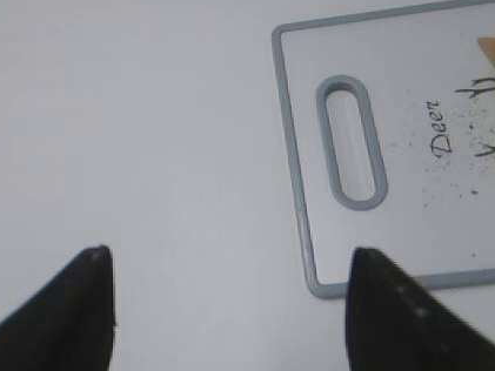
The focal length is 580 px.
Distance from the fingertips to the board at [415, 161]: thirty-three centimetres.
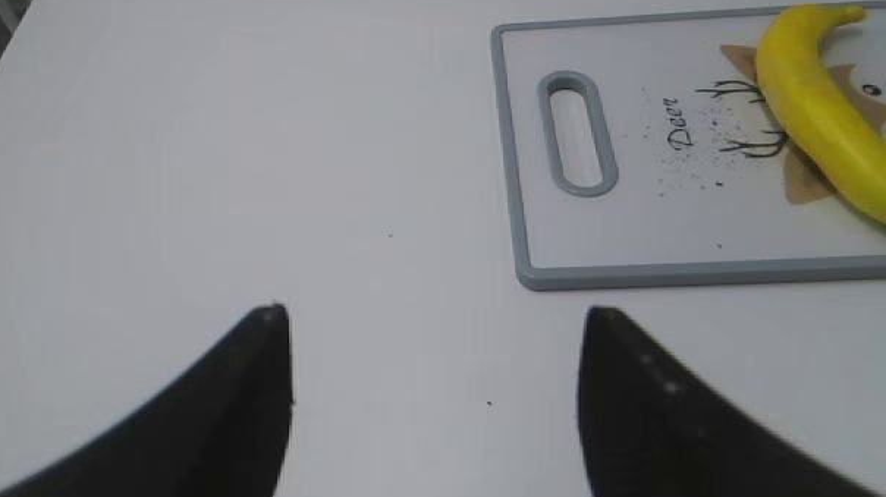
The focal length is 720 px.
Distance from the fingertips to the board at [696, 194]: thirty-five centimetres.
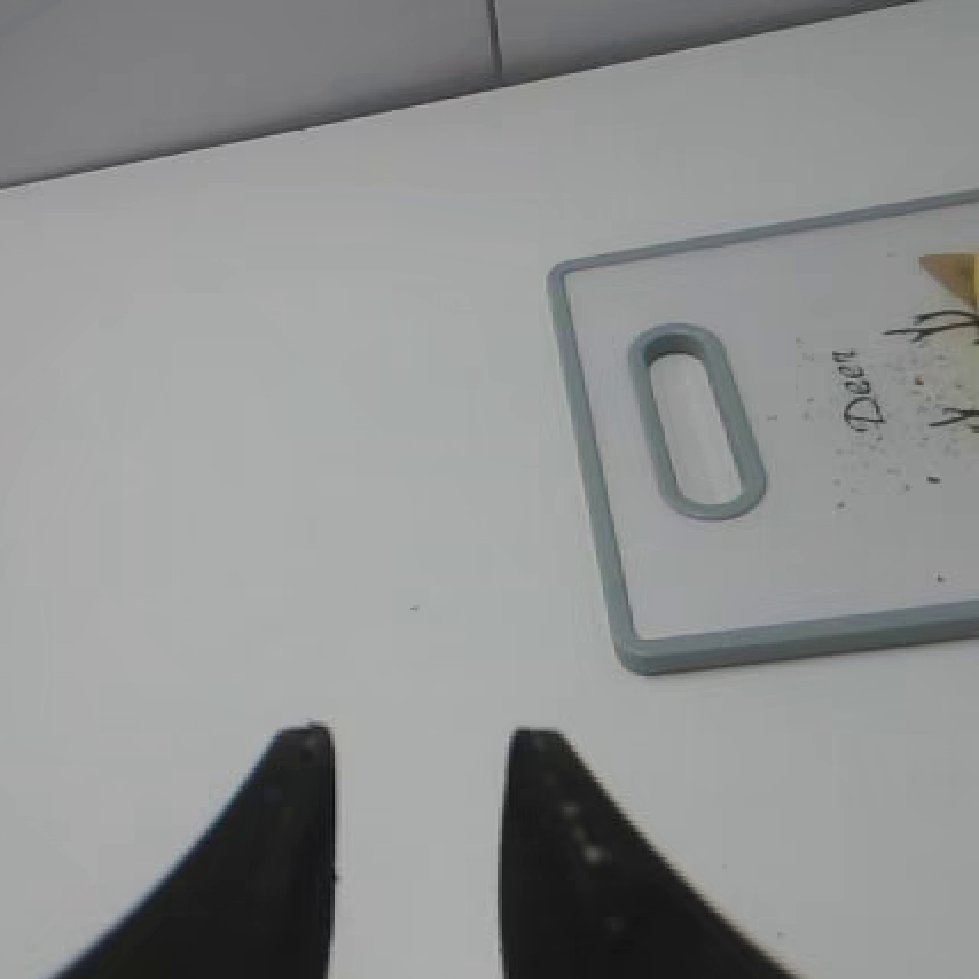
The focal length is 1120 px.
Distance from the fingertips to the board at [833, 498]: thirty-four centimetres.
